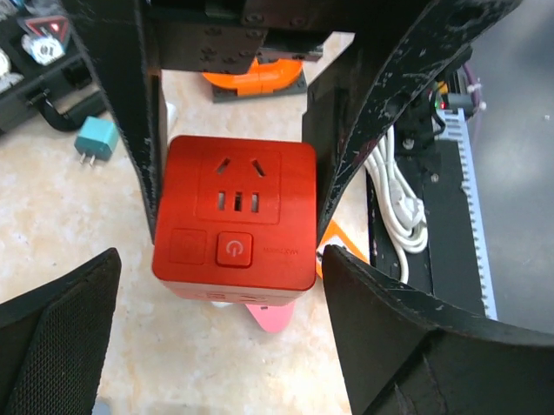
Question: If a cover slid in from the right edge of the image, would the red cube socket be hidden before or after the plug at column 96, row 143? Answer in JSON.
Answer: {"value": "before"}

Question: Which side of the gripper, from the camera's view, would a correct description put the plug on, left or right? Answer in JSON.
Answer: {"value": "left"}

Question: If a robot cleared objects in order of distance from the camera, farthest first, would the plug be cleared before the red cube socket? Answer in JSON.
Answer: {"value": "yes"}

Question: If this scene were split into depth-ordered layers for compositing, would the layer for the plug sit above the layer for the red cube socket? Answer in JSON.
Answer: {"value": "no"}

